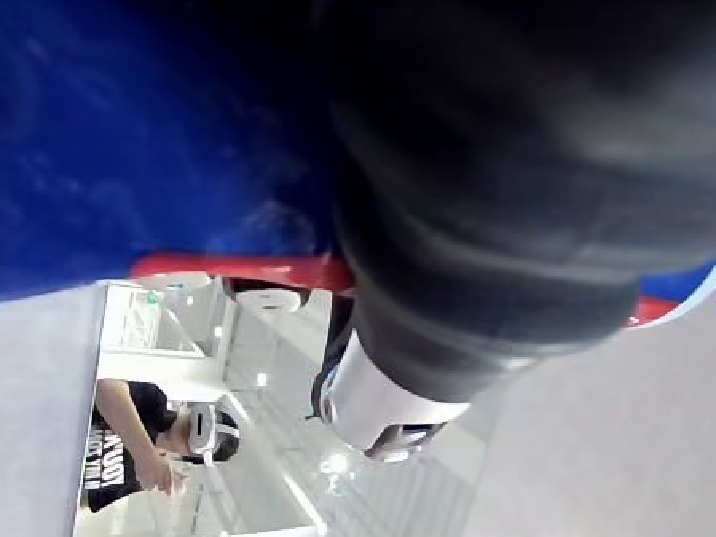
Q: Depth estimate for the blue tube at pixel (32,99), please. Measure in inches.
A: About 2.4in from the camera.
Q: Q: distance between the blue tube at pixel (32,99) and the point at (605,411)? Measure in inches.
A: Roughly 41.8in in a straight line.
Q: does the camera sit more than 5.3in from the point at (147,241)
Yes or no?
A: no
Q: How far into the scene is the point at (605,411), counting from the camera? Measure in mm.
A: Roughly 937mm from the viewpoint.
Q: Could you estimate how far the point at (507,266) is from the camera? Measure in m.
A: It's 0.068m away.
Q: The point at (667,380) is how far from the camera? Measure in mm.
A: About 1012mm.
